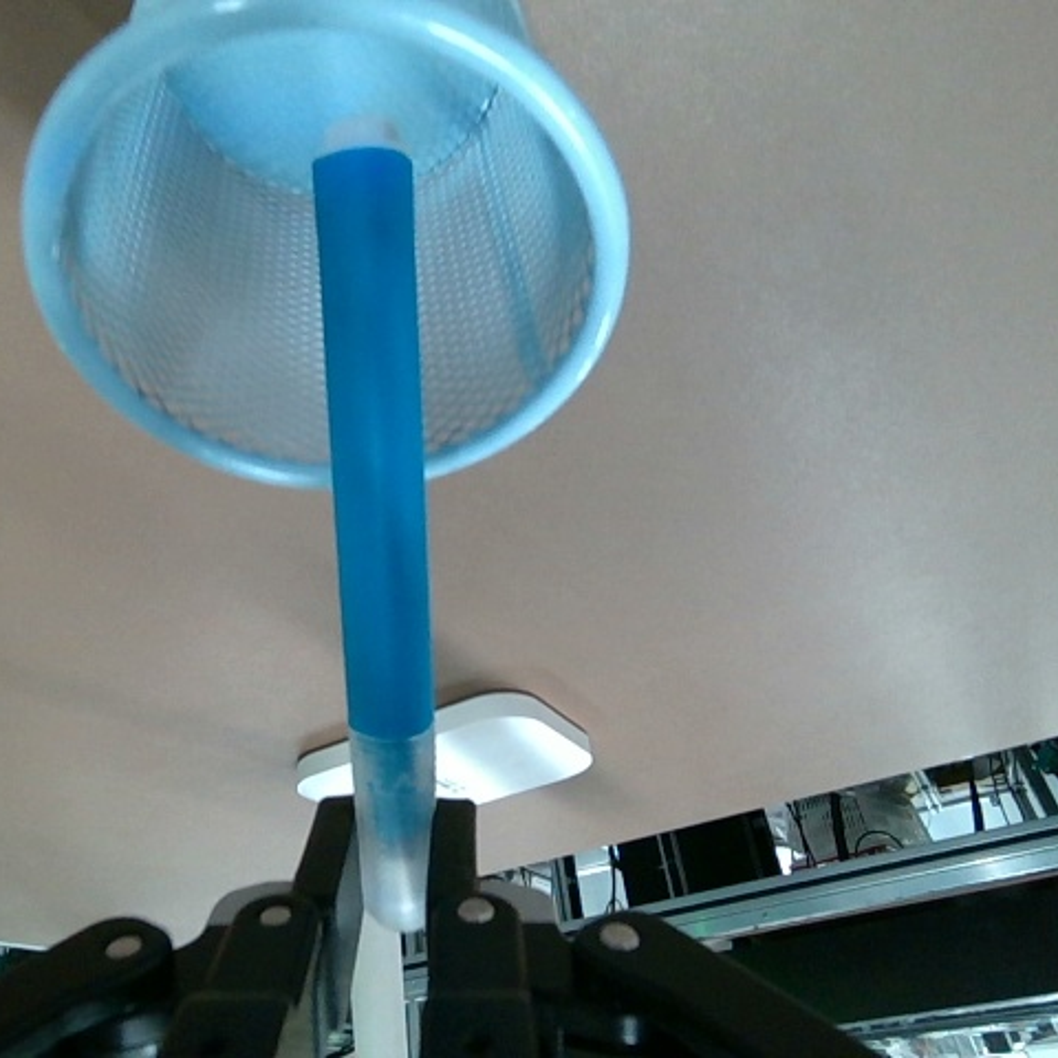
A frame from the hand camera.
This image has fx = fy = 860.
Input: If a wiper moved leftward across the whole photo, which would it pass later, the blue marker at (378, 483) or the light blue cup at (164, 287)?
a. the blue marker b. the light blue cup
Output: b
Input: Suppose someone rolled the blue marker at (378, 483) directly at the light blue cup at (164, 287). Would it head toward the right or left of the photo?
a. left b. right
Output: a
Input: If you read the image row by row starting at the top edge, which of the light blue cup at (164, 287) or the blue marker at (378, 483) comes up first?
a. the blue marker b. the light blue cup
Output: b
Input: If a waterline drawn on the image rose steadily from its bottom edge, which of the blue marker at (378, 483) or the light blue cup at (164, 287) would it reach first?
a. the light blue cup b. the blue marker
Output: b
